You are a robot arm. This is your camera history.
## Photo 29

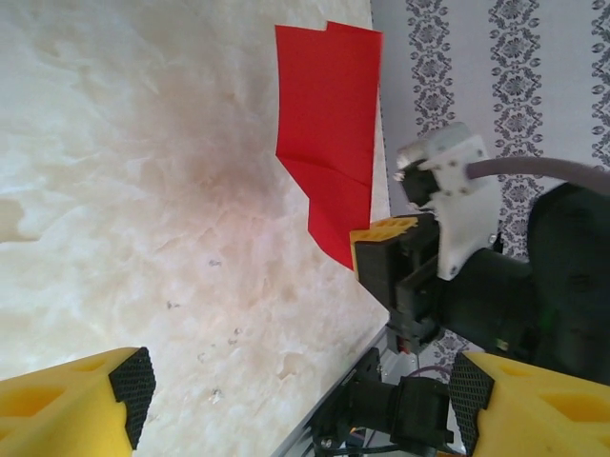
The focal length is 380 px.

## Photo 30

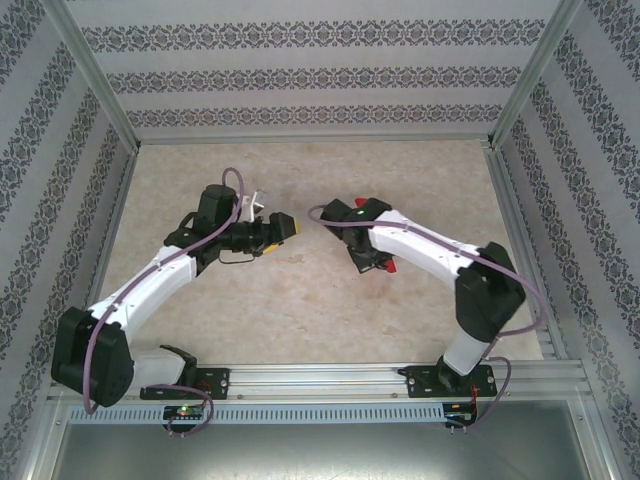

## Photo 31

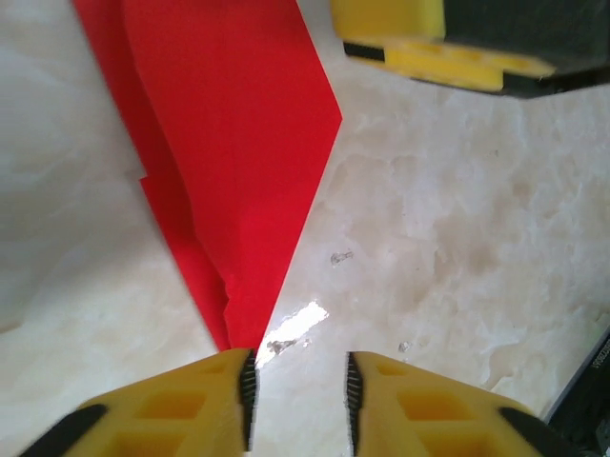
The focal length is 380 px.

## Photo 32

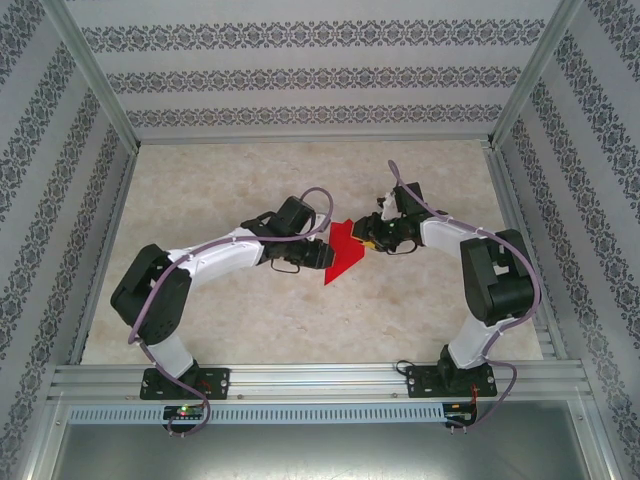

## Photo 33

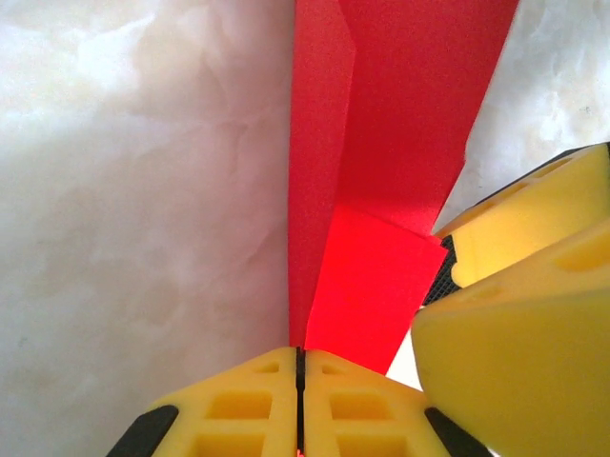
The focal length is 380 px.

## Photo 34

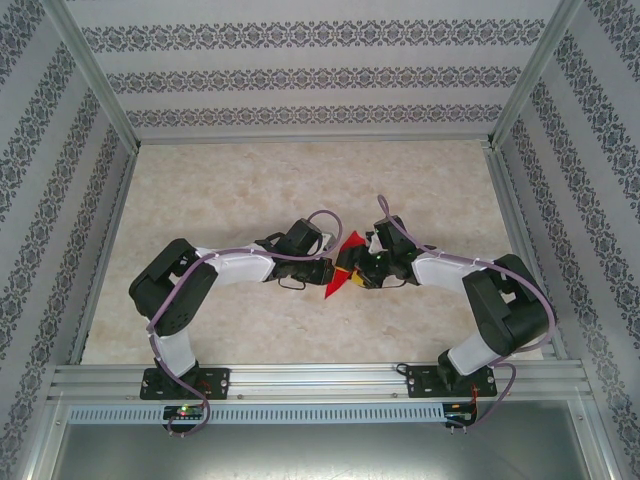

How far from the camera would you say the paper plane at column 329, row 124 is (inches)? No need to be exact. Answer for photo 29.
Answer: 11 in
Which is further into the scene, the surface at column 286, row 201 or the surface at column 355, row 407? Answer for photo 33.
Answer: the surface at column 286, row 201
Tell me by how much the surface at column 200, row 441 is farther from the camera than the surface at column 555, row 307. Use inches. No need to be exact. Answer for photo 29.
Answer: 7 in
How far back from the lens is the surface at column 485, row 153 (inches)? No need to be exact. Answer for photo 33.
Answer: 6 in
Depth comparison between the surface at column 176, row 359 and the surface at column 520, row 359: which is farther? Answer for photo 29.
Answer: the surface at column 176, row 359
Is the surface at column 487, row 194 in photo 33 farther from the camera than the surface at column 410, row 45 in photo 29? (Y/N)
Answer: N
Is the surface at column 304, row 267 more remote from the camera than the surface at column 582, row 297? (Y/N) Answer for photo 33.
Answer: Y
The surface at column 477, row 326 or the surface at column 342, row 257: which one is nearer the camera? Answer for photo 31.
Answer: the surface at column 342, row 257
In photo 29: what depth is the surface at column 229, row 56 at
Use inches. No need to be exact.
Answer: 14 in
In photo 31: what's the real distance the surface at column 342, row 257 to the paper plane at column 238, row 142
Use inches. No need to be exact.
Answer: 3 in
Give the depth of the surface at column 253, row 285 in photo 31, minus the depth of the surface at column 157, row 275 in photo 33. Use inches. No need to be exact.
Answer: 3 in
